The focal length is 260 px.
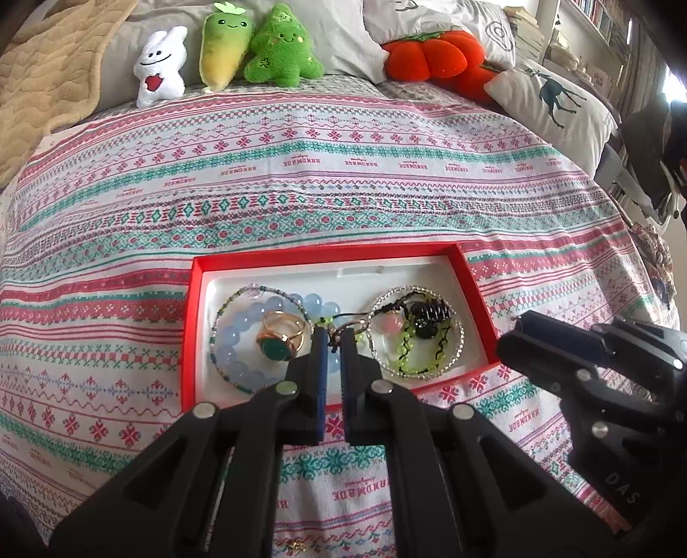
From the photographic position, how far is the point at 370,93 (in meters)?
0.46

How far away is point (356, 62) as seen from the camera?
1.676 feet

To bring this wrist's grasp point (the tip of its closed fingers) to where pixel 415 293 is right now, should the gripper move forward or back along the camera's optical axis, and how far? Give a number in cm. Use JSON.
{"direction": "forward", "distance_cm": 3.4}

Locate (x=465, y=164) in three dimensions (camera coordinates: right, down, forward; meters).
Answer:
(0.191, -0.153, 0.322)

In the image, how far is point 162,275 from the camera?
17.7 centimetres

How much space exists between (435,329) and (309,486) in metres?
0.13

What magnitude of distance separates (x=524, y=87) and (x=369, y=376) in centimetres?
81.8

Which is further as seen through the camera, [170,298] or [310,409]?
[170,298]

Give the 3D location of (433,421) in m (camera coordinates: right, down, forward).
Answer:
(0.030, 0.045, 0.065)

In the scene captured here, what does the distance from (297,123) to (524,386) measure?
371mm

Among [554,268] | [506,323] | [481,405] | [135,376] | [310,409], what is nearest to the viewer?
[310,409]

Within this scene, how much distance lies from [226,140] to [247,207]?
0.13 metres

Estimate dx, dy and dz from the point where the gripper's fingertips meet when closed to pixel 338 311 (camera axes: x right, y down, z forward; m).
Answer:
(0.004, -0.011, 0.020)

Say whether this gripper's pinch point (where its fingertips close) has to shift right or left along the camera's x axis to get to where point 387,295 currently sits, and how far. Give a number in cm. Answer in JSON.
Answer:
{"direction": "right", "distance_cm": 3.5}

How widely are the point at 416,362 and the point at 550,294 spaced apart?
21.2cm

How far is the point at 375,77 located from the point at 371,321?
2.319 ft

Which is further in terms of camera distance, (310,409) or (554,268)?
(554,268)

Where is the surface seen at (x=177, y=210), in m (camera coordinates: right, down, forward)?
(-0.142, -0.055, 0.208)

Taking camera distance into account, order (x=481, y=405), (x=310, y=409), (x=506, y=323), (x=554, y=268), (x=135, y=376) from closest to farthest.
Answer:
(x=310, y=409)
(x=135, y=376)
(x=481, y=405)
(x=506, y=323)
(x=554, y=268)

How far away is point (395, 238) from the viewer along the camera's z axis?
0.735 feet

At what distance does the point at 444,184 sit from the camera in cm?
30.3

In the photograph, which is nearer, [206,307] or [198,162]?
[206,307]

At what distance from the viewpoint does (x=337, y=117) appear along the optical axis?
312mm

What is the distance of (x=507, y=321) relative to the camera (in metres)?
0.20

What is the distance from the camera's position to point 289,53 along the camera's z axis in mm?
376

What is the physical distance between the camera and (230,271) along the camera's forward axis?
0.509 ft

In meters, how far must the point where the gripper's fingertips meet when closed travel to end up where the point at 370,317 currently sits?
0.03
